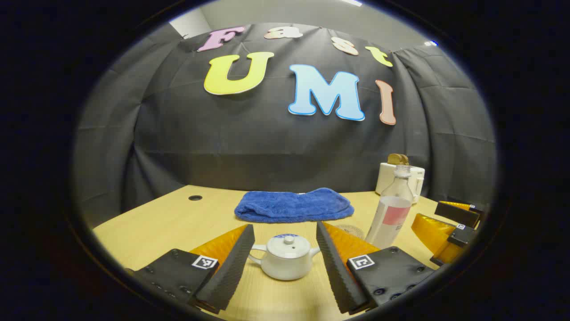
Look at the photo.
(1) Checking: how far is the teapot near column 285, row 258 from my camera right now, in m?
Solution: 0.150m
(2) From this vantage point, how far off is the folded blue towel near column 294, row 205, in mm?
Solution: 430mm
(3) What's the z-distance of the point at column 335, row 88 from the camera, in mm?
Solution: 596mm
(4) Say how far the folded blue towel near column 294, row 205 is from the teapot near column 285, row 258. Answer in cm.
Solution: 28.1cm
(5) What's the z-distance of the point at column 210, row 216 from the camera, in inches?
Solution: 14.5in
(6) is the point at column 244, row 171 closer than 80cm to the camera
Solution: Yes
